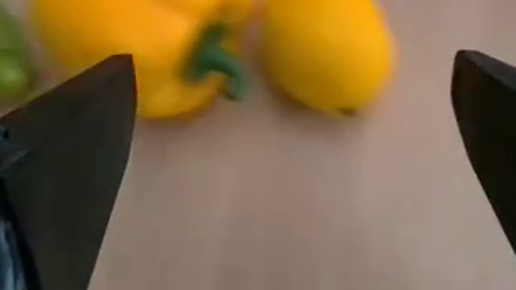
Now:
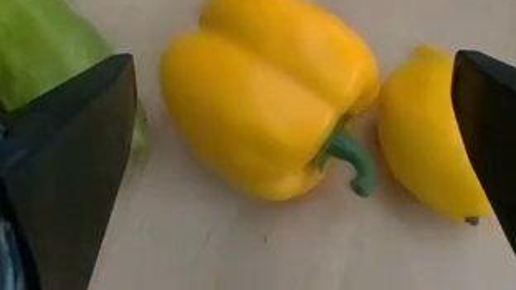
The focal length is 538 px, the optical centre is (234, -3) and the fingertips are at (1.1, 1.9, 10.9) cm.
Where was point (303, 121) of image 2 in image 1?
[164, 38]
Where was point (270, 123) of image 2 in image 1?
[133, 43]
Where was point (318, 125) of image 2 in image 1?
[178, 39]
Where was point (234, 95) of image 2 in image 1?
[96, 21]
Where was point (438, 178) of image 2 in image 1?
[307, 74]
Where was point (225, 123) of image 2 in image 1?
[91, 47]
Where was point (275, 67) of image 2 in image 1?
out of view
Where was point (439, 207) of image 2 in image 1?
[314, 103]
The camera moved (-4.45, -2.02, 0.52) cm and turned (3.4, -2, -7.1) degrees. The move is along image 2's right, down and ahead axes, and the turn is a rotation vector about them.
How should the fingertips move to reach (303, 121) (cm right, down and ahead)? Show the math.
Same point in image 1: (164, 38)
Lens distortion: small
Corrected for the turn = (164, 38) rotated by (-3.4, 2, 7.1) degrees = (176, 62)
Parallax in x = 176 - 303 = -127 px
Pixels from centre = 176 - 234 = -58 px
Depth = (focal length * move right - pixels from centre * move ahead) / parallax = (538 * (-4.45) - (-58) * 0.52) / (-127) = (-2394.1 - (-30.16)) / (-127) = -2363.94 / (-127) = 18.6 cm
Right of the camera = (x - centre x) * depth / focal length = (303 - 234) * 18.6 / 538 = 2.4 cm
Down from the camera = (y - centre y) * depth / focal length = (121 - (-3)) * 18.6 / 538 = 4.3 cm
From the fingertips = (right, down, depth) - fingertips = (2.4, 4.3, 18.6) - (1.1, 1.9, 10.9) = (1.3, 2.4, 7.7) cm
Is that point where the fingertips would close? no
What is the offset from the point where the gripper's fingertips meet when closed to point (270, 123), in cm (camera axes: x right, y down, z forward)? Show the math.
Same point in image 1: (133, 43)
Lens distortion: small
Corrected for the turn = (133, 43) rotated by (-3.4, 2, 7.1) degrees = (145, 63)
Parallax in x = 145 - 270 = -125 px
Pixels from centre = 145 - 234 = -89 px
Depth = (focal length * move right - pixels from centre * move ahead) / parallax = (538 * (-4.45) - (-89) * 0.52) / (-125) = (-2394.1 - (-46.28)) / (-125) = -2347.82 / (-125) = 18.8 cm
Right of the camera = (x - centre x) * depth / focal length = (270 - 234) * 18.8 / 538 = 1.3 cm
Down from the camera = (y - centre y) * depth / focal length = (123 - (-3)) * 18.8 / 538 = 4.4 cm
From the fingertips = (right, down, depth) - fingertips = (1.3, 4.4, 18.8) - (1.1, 1.9, 10.9) = (0.2, 2.5, 7.9) cm
Is that point where the fingertips would close? no
